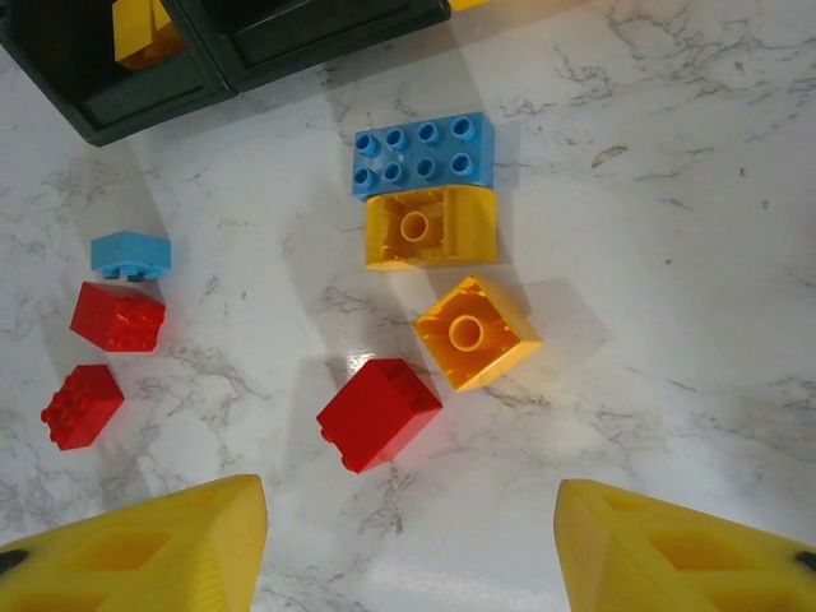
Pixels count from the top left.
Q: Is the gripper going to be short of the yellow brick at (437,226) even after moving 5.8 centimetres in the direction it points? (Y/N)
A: Y
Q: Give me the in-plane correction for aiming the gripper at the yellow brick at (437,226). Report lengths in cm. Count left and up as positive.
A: -1.1, 1.4
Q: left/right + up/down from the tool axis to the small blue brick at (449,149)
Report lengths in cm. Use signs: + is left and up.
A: -1.6, 4.4
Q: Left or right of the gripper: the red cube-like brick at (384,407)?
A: left
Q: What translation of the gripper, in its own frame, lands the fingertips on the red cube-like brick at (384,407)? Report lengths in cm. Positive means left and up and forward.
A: 1.1, -5.1, 10.2
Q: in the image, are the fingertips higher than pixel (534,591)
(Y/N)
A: Y
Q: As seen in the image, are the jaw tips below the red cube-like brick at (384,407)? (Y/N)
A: Y
